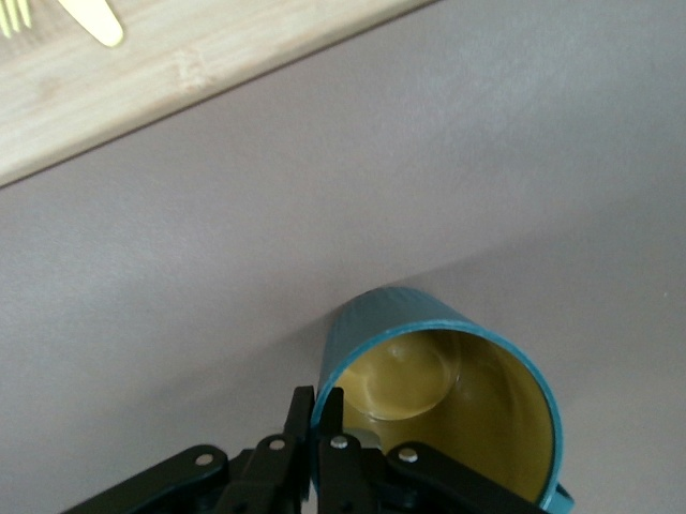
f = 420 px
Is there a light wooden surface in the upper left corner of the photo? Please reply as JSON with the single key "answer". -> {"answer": "yes"}
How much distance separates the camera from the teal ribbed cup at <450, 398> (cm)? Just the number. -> 21.0
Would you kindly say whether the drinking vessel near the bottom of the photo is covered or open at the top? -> Open at the top
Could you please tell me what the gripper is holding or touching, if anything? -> The rim of a blue mug
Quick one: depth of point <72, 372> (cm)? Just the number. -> 22.4
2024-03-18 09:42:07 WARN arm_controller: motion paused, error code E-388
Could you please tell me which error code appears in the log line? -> The error code in the log line is E-388.
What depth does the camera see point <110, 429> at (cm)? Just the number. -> 22.9
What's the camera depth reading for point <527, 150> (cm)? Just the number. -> 21.4
